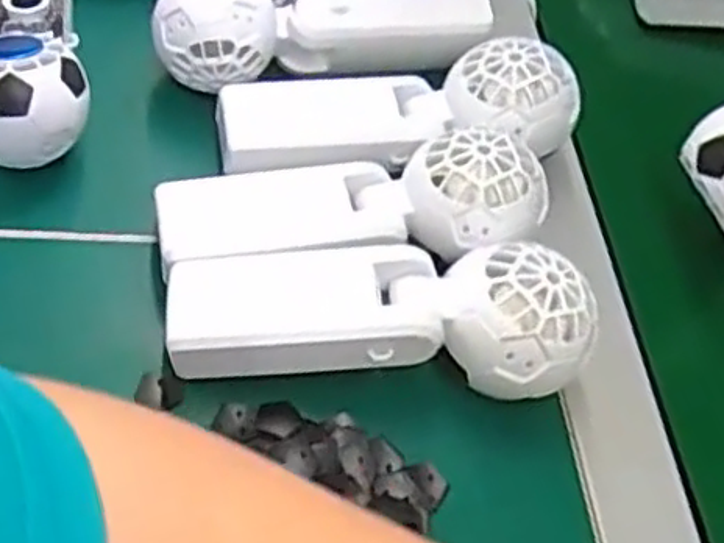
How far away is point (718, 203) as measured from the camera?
0.44 m

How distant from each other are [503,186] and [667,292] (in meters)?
0.16

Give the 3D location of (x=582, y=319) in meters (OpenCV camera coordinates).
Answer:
(0.082, 0.018, 0.381)

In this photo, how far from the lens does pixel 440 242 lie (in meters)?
0.42

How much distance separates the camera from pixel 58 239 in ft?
1.37

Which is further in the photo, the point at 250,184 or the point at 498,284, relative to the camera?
the point at 250,184

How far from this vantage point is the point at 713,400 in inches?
20.57

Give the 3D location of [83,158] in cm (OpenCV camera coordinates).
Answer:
(-14.8, -6.0, 47.4)

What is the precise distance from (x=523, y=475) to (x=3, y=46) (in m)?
0.29

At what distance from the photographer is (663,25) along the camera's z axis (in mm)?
589

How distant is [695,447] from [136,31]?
0.37 metres

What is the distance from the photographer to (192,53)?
0.44m

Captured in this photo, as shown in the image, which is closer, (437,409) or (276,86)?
(437,409)

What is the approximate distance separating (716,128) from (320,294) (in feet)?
0.65

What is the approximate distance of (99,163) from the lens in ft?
1.55

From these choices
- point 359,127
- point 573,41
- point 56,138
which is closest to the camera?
point 56,138

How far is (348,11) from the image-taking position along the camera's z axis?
46.9 cm

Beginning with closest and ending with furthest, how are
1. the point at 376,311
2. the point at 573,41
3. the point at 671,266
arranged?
the point at 376,311 < the point at 671,266 < the point at 573,41

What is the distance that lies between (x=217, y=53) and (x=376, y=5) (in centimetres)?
8.8

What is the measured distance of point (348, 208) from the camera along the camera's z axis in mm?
411

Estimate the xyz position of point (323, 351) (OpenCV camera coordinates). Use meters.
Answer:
(-0.017, 0.031, 0.371)

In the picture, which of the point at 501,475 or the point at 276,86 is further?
the point at 276,86

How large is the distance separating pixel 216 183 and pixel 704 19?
0.34 meters
